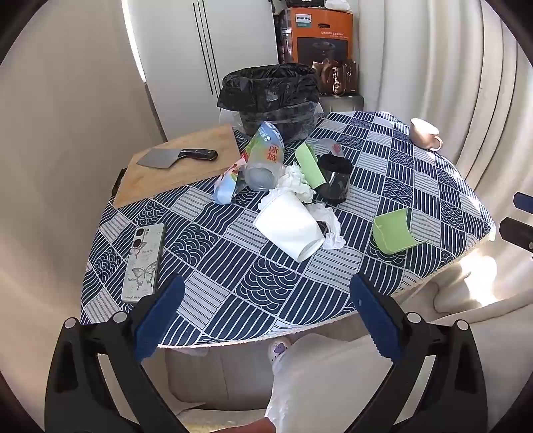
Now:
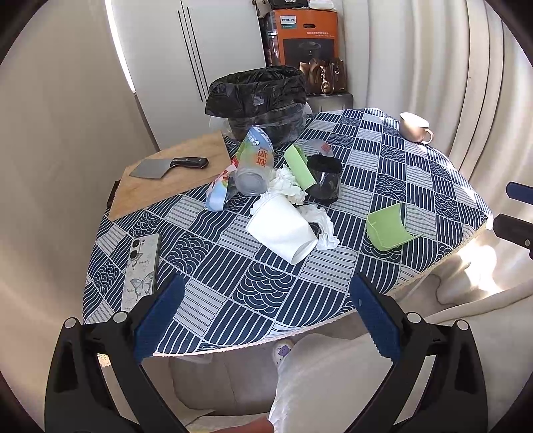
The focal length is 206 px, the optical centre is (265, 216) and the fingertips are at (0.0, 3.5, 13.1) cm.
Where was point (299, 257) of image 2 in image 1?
[305, 255]
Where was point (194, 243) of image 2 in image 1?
[199, 235]
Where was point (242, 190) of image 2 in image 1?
[251, 184]
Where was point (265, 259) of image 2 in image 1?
[271, 255]
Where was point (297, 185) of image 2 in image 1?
[307, 183]
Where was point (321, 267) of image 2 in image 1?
[326, 267]
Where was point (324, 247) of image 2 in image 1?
[330, 246]
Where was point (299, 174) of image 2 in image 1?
[309, 172]
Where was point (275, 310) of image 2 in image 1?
[278, 307]
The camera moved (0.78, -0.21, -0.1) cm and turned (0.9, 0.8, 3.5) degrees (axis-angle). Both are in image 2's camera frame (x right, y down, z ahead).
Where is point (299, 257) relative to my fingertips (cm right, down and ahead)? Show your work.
Same point in image 1: (305, 255)
Lens distortion: small
With the camera's turn undone = (305, 255) rotated by (-0.9, -0.8, -3.5) degrees = (305, 256)
Disparity in x = 305 - 299 = 6 px, too small to triangulate
Depth ≈ 29.8 cm
Right of the camera = (x - centre x) · depth / focal length = (299 - 265) · 29.8 / 206 = 4.9 cm
Down from the camera = (y - centre y) · depth / focal length = (257 - 216) · 29.8 / 206 = 5.9 cm
From the fingertips = (right, down, depth) - fingertips = (4.9, 5.9, 29.8) - (0.0, 3.5, 13.1) = (4.9, 2.4, 16.7) cm
Between the fingers? no
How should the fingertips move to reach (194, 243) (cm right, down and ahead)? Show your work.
Same point in image 1: (199, 235)
Lens distortion: small
With the camera's turn undone = (199, 235) rotated by (-0.9, -0.8, -3.5) degrees = (197, 242)
Disparity in x = 197 - 194 = 3 px, too small to triangulate
Depth ≈ 34.9 cm
Right of the camera ≈ -12.8 cm
Down from the camera ≈ 4.7 cm
From the fingertips = (right, down, depth) - fingertips = (-12.8, 4.7, 34.9) - (0.0, 3.5, 13.1) = (-12.8, 1.2, 21.8) cm
Between the fingers? no
